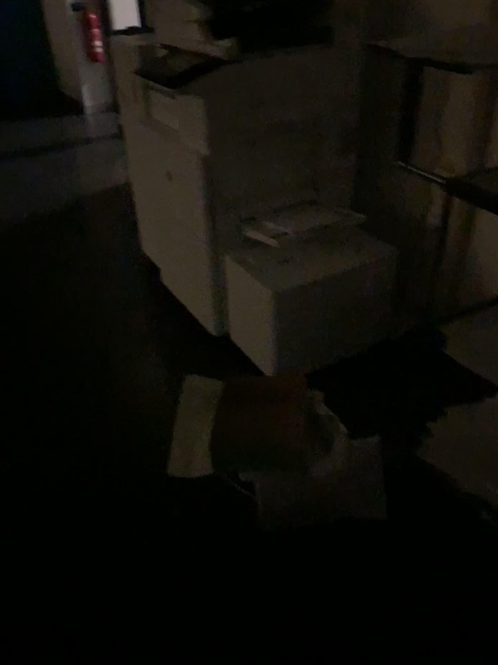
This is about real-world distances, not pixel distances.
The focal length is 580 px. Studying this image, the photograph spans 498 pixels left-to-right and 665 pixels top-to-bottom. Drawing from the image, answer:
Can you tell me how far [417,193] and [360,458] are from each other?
3.42ft

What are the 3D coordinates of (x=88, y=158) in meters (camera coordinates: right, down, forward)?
(-1.25, -1.35, 4.46)

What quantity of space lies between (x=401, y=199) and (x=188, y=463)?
1.36 metres

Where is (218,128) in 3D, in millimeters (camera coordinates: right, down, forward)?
(-103, -671, 1896)

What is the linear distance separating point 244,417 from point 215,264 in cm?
70

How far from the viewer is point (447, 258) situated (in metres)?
2.14

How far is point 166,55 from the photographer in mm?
2139

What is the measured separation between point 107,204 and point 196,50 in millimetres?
1842

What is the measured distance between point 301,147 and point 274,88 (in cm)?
22

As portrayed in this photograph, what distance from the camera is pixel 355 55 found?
2060 mm

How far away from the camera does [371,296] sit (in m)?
2.14

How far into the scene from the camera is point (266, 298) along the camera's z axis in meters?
1.96

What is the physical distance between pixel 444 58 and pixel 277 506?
1433 millimetres

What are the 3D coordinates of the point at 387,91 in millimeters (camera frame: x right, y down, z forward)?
(500, -869, 2072)

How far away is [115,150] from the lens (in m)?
4.55

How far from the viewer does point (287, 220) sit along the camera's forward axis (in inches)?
80.0

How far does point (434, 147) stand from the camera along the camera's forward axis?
1.92 m

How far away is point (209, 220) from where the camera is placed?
205cm
